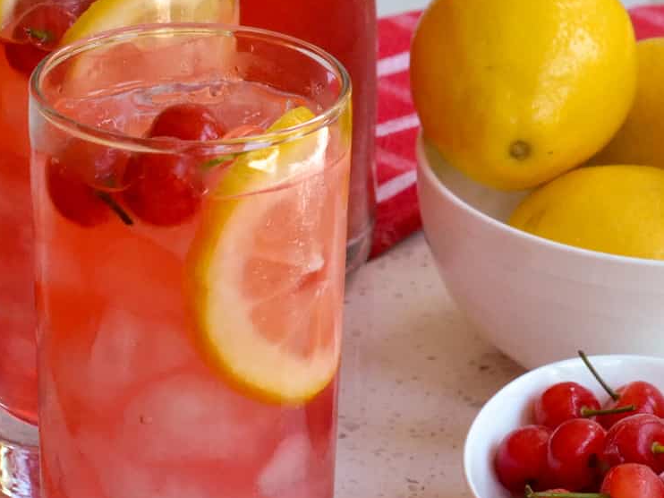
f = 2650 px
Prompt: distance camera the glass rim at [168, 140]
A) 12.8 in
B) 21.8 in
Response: B

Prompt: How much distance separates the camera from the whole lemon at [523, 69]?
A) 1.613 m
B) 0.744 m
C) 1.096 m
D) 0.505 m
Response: B

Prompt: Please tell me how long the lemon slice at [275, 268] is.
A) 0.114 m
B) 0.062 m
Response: B

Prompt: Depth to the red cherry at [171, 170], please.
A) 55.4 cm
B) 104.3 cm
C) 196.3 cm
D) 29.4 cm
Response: A

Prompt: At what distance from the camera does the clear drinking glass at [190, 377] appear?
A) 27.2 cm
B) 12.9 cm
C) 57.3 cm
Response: C

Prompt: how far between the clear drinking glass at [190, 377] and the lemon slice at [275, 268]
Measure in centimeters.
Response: 3.0 cm

